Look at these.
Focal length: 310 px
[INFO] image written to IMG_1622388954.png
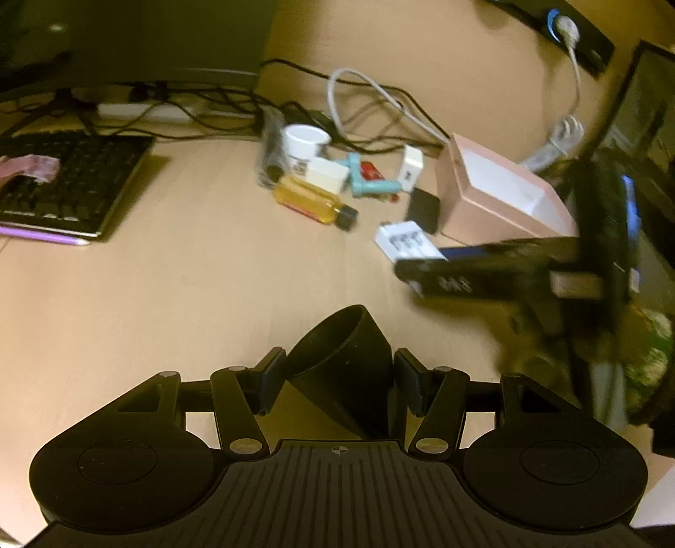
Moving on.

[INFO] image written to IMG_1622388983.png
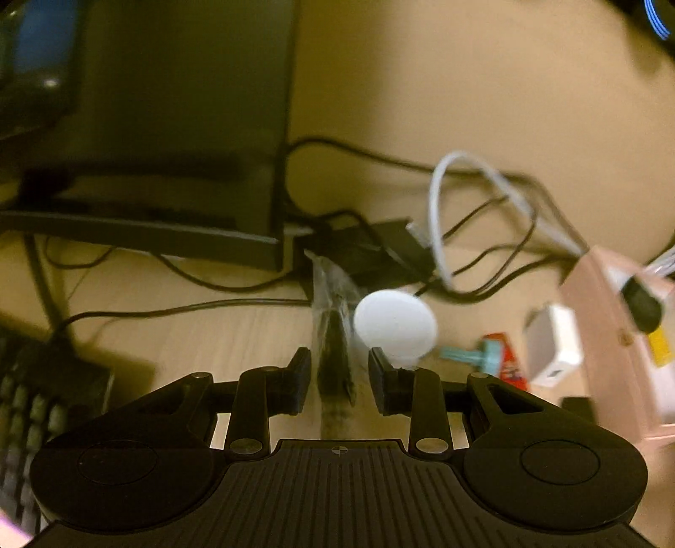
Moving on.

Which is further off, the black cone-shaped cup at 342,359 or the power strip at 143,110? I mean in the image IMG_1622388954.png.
The power strip
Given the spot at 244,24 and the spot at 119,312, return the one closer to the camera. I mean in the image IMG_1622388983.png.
The spot at 244,24
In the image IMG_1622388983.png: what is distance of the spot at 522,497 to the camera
Roughly 4.0 centimetres
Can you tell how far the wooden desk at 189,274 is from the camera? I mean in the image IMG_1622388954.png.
Roughly 22.1 centimetres
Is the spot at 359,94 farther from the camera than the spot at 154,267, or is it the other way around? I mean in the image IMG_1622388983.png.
The spot at 154,267
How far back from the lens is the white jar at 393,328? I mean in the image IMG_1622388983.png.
Roughly 18.8 centimetres
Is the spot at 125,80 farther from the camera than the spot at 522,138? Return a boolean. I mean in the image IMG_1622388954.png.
False
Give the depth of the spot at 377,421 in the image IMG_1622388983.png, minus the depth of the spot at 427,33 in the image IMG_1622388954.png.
-16.7 centimetres
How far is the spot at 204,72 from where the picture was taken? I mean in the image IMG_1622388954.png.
Roughly 26.9 centimetres
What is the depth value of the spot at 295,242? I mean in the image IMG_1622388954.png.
Roughly 27.3 centimetres
